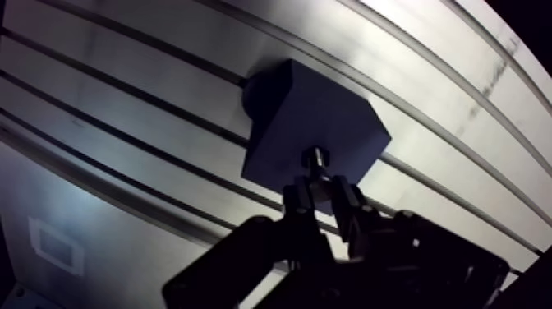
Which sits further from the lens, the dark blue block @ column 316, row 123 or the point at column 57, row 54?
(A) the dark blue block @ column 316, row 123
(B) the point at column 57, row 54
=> B
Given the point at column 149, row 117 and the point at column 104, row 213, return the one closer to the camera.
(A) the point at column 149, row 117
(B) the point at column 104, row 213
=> A
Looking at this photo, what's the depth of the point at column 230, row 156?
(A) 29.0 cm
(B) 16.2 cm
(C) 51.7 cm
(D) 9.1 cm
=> A
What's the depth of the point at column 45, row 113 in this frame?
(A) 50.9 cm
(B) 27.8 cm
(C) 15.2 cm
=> B
